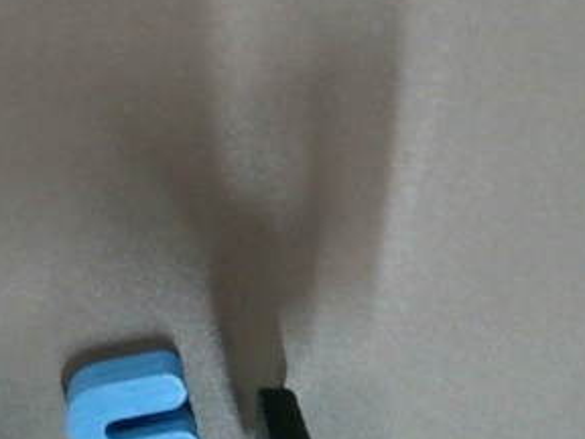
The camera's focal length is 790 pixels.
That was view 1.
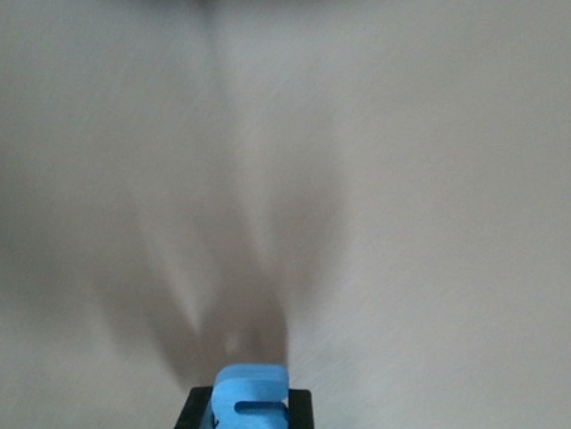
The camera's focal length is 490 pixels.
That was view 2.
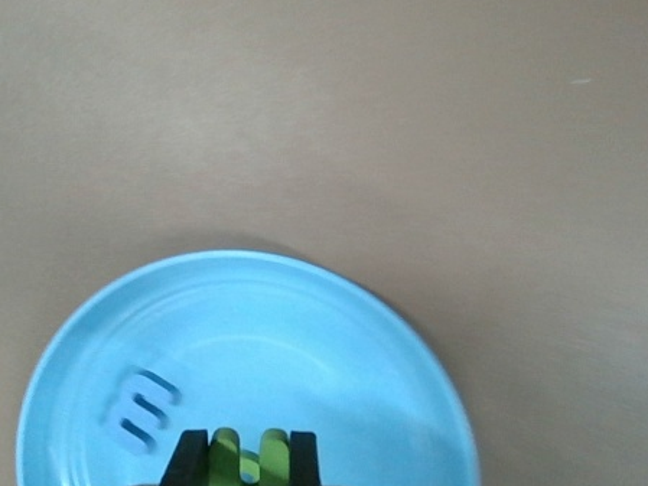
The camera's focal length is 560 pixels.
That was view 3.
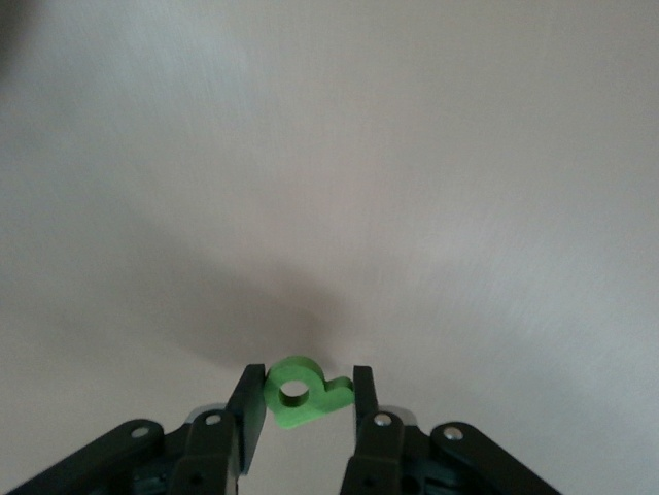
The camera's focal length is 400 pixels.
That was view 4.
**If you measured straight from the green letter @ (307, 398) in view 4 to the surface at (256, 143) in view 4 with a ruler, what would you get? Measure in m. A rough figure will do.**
0.11 m

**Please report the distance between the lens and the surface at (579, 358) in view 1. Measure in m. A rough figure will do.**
The camera is 0.17 m from the surface at (579, 358) in view 1.

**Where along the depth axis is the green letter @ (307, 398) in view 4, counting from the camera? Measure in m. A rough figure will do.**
The green letter @ (307, 398) in view 4 sits about 0.15 m away.

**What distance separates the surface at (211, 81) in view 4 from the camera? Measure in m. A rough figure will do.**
0.17 m or so.

